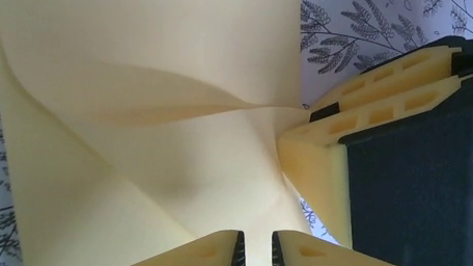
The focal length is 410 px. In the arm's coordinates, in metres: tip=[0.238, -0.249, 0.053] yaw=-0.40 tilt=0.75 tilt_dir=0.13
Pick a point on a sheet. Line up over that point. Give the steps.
Sheet: pixel (143, 5)
Spot straight below the gripper: (177, 201)
Gap right in the picture ≈ -0.008 m
Gap up in the picture ≈ 0.058 m
Picture right, in the arm's axes = (cos(yaw), sin(yaw)) = (cos(-0.40), sin(-0.40)) = (0.921, -0.389)
Picture up, in the arm's axes = (-sin(yaw), cos(yaw)) = (0.389, 0.921)
Move = gap right × picture right + gap up × picture up = -0.008 × (0.921, -0.389) + 0.058 × (0.389, 0.921) = (0.015, 0.057) m
Goal = tip + move = (0.238, -0.249) + (0.015, 0.057) = (0.253, -0.192) m
Distance to move = √(0.015² + 0.057²) = 0.059 m
Lined up already (within 0.02 m)? 0.059 ≥ 0.02, so no
